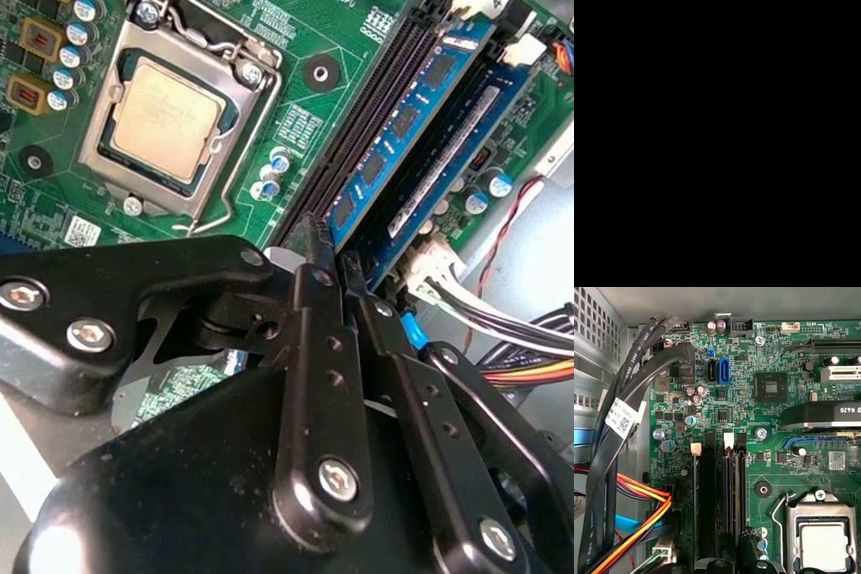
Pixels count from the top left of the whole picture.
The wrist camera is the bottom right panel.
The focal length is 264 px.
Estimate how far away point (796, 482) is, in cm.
18.2
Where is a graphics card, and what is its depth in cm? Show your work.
Location: (850, 416)
Endpoints: (847, 400), (848, 426)
Span in the image = sqrt((848 - 847)^2 + (426 - 400)^2) = 26 px
Physical span: about 1.1 cm
Depth = focal length * physical span / span in the image = 264 * 1.1 / 26 = 11.2 cm
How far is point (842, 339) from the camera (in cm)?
17.5
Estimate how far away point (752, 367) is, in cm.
18.2
